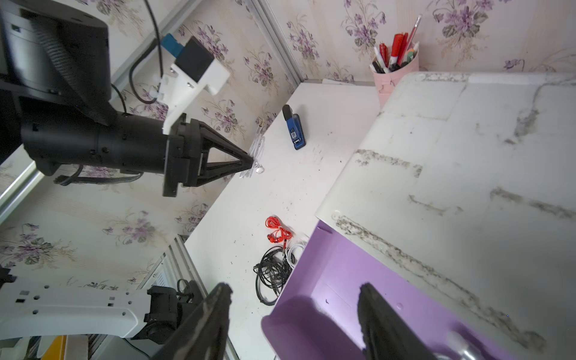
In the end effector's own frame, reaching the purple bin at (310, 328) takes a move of 2.4 centimetres right, 16.8 centimetres down and 7.9 centimetres forward.
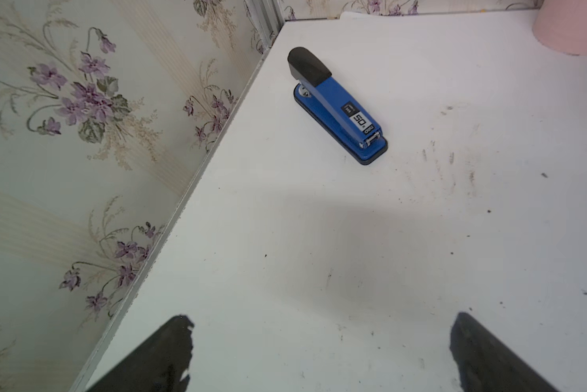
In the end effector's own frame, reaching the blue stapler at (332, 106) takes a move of 1.1 centimetres right, 2.3 centimetres up and 21.0 centimetres forward.
